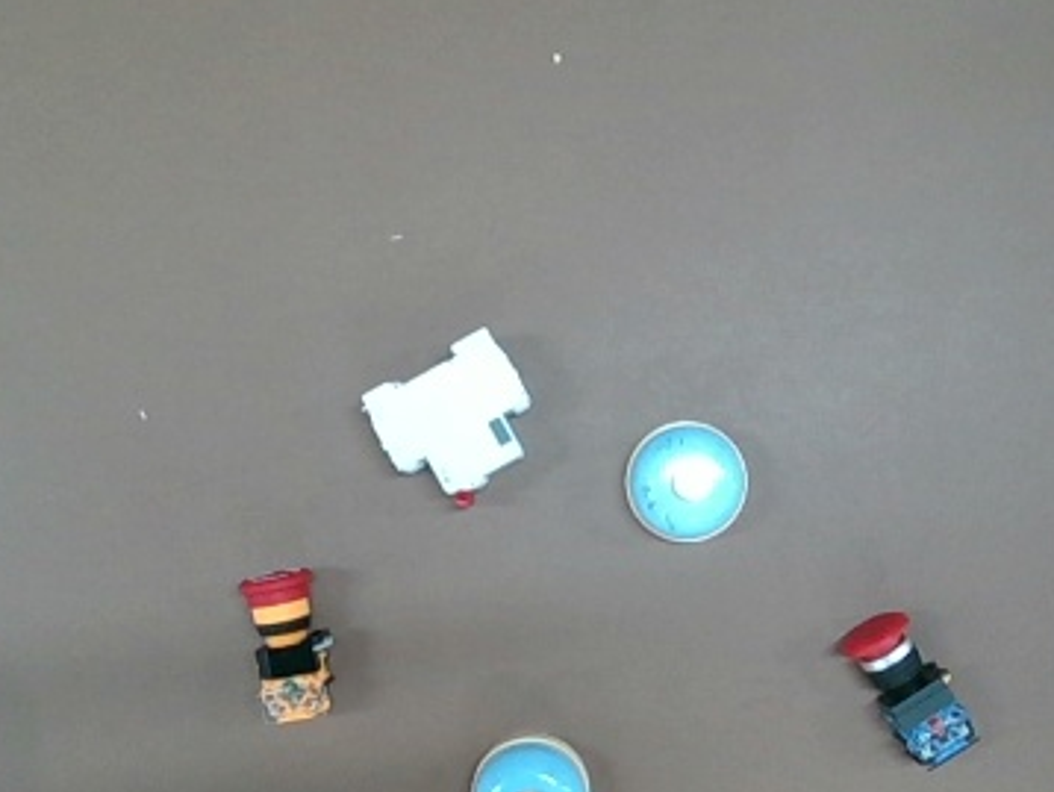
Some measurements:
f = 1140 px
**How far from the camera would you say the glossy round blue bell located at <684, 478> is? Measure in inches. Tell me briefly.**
Roughly 22.7 inches.

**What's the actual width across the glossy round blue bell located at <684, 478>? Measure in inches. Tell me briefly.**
Around 2.4 inches across.

